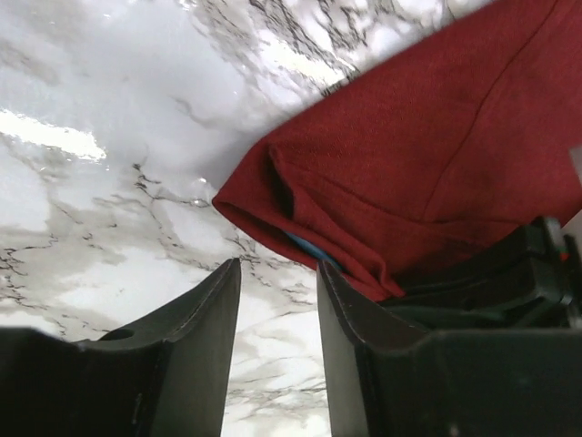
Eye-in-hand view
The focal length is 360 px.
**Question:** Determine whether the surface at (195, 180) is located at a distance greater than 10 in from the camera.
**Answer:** no

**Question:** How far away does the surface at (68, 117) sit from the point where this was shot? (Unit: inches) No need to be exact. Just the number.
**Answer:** 6

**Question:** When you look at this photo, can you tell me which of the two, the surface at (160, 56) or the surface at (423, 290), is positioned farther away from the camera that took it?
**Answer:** surface at (423, 290)

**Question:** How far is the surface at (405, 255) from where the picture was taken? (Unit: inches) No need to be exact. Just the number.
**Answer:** 10

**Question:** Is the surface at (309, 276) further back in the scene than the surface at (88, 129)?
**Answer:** yes

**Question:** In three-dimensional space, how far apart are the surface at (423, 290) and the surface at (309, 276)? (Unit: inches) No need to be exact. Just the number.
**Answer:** 3

